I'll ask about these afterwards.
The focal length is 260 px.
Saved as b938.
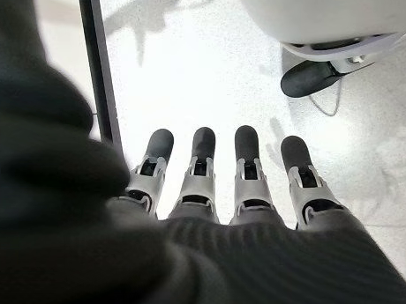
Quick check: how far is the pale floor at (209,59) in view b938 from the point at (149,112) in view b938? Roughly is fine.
8 inches

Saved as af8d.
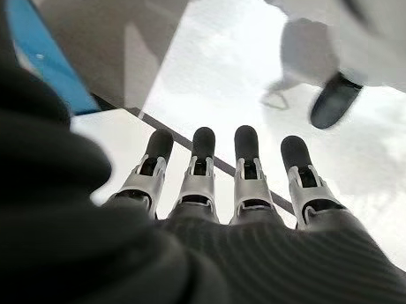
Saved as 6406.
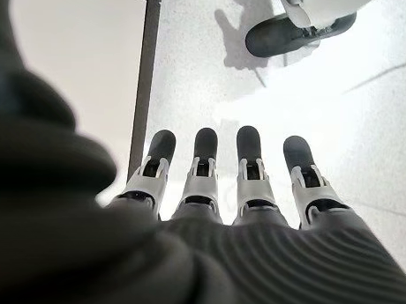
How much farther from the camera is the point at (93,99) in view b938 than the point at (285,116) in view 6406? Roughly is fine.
5 inches

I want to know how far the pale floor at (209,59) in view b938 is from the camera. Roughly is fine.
23 inches

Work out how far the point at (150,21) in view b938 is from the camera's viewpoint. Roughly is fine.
24 inches

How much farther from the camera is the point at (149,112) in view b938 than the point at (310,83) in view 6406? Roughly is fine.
8 inches

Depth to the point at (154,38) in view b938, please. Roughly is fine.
25 inches

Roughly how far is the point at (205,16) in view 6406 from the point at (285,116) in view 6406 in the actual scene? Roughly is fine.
9 inches

